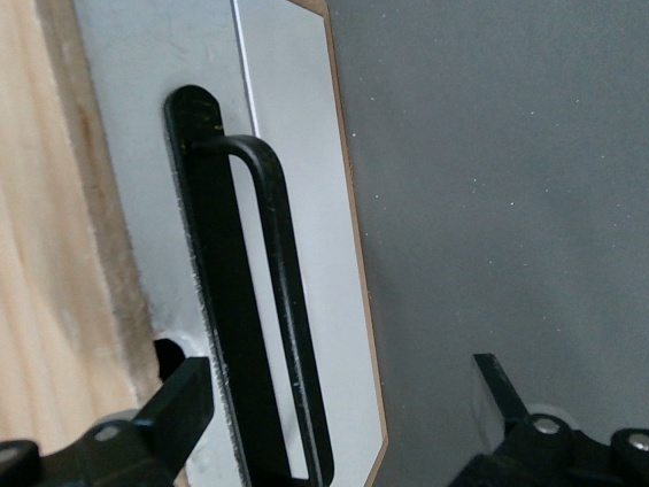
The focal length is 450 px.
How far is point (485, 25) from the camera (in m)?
0.279
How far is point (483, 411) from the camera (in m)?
0.135
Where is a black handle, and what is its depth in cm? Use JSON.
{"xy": [202, 147], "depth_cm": 16.8}
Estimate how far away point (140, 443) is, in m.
0.101
